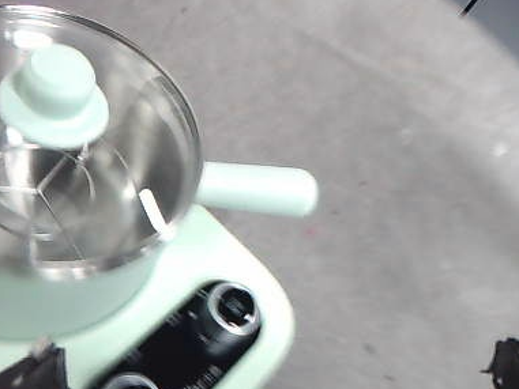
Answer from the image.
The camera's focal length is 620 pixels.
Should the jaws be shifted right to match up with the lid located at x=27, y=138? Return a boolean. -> false
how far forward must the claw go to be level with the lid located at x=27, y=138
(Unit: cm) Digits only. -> 16.8
